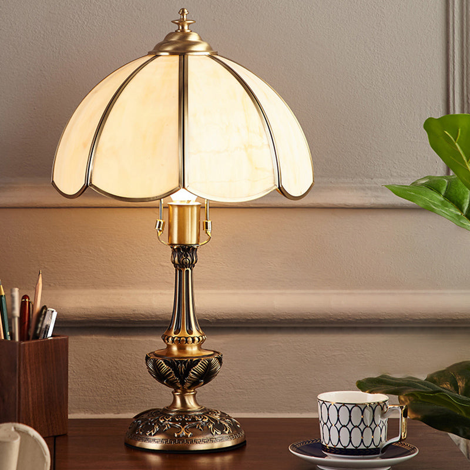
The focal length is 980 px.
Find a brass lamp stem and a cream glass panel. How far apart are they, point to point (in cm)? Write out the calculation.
Brass lamp stem: at (183, 356), depth ≈ 116.8 cm
Cream glass panel: at (224, 136), depth ≈ 108.9 cm
Difference across the image ≈ 25.9 cm
Depth difference = 116.8 − 108.9 = 7.9 cm
Distance = √(difference across the image² + depth difference²) = √(25.9² + 7.9²) = 27.1 cm
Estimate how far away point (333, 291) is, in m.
1.385
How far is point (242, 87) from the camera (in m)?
1.134
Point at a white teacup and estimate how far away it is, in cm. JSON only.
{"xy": [356, 423], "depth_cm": 108.1}
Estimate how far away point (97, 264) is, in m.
1.377
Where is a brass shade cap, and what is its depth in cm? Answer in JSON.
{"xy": [183, 40], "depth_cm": 115.0}
